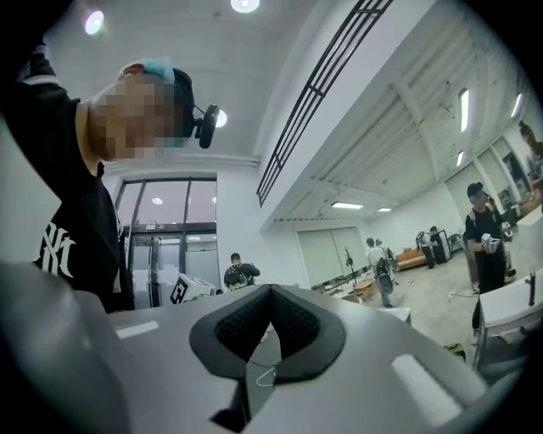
Looking at this photo, what's the depth of pixel [183, 205]? Roughly is fine. Tell me briefly. Close to 3.4m.
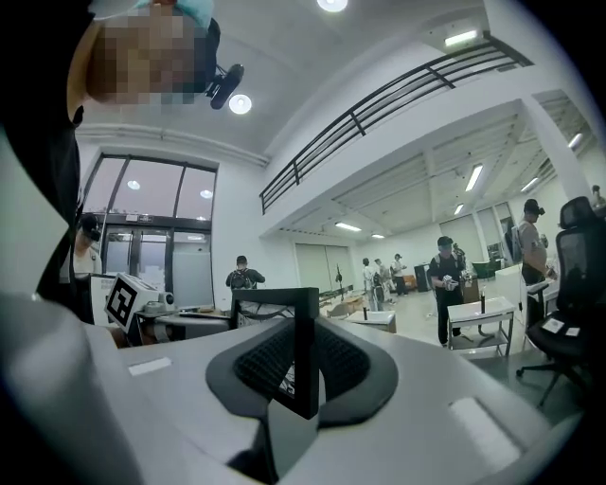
Looking at this photo, what's the depth of pixel [195, 266]? Roughly is fine. Tell me briefly. Close to 2.8m.
